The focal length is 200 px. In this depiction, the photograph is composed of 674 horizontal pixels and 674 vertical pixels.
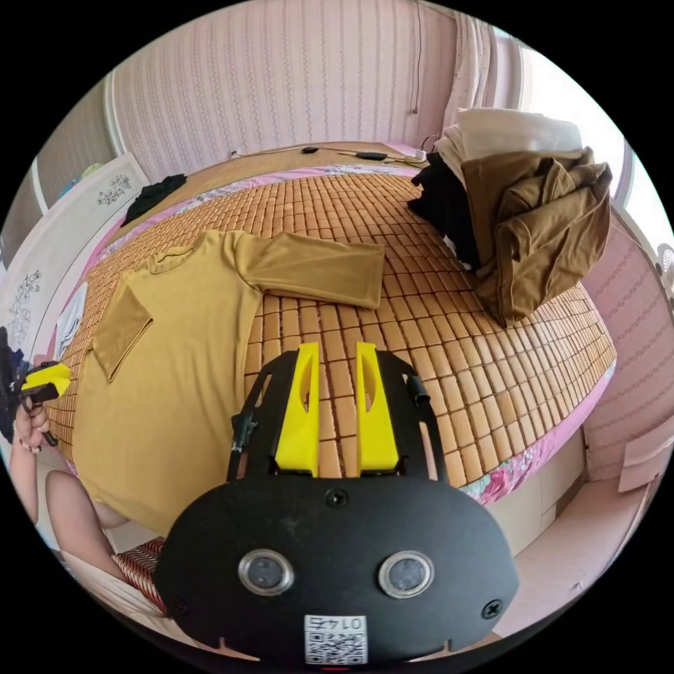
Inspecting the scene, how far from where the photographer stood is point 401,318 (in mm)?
264

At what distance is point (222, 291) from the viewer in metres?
0.300

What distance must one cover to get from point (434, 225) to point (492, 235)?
0.841ft

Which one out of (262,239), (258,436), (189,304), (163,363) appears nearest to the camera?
(258,436)

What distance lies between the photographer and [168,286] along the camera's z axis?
32.3cm

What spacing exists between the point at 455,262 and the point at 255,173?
951 millimetres

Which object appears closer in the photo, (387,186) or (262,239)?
(262,239)

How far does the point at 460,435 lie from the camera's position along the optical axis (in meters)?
0.190

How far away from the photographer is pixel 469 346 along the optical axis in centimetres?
24.2

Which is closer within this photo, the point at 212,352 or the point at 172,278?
the point at 212,352

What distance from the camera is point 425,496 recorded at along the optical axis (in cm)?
4.2

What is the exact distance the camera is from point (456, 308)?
27.5 cm

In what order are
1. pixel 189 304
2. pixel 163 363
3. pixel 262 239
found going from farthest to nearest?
pixel 262 239
pixel 189 304
pixel 163 363

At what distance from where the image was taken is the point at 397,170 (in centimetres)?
63.2

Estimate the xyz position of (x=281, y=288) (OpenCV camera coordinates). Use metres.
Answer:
(-0.086, -0.084, 0.285)

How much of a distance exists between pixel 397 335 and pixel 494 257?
0.178m

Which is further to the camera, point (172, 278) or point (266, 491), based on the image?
point (172, 278)

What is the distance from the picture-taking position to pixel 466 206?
237 millimetres

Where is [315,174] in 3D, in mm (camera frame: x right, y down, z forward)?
(-88, -655, 594)

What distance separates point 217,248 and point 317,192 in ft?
1.105

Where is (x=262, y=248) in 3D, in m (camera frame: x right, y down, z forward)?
(-0.153, -0.194, 0.355)

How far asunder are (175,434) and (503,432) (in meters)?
0.421

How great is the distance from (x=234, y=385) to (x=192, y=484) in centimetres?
13.6
